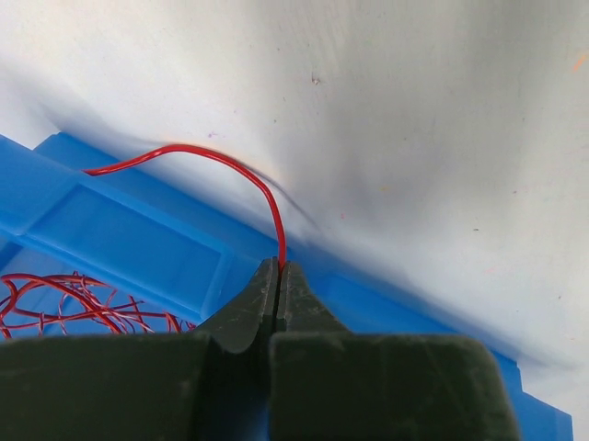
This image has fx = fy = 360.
What's the depth of the surface at 122,408 in this frame? Approximately 2.9 cm.
Compute the norm of the vector from the surface at 116,118 to the surface at 104,378. Approximately 14.2 cm.
Measure the surface at 525,209 to the surface at 63,175, straight line. Approximately 16.8 cm.
Is the surface at 104,378 nearer to the point the photo was taken from than the surface at 116,118? Answer yes or no. Yes.
Could you check which is nearer to the camera, the surface at 63,175 or the surface at 386,280? The surface at 63,175.
What depth would a depth sensor at the camera report for the surface at 562,335? Approximately 16.6 cm.
What distance is the surface at 525,209 from the camera at? Approximately 11.3 cm.
In the actual world, the surface at 122,408 is how far from the surface at 562,335? Approximately 19.8 cm.
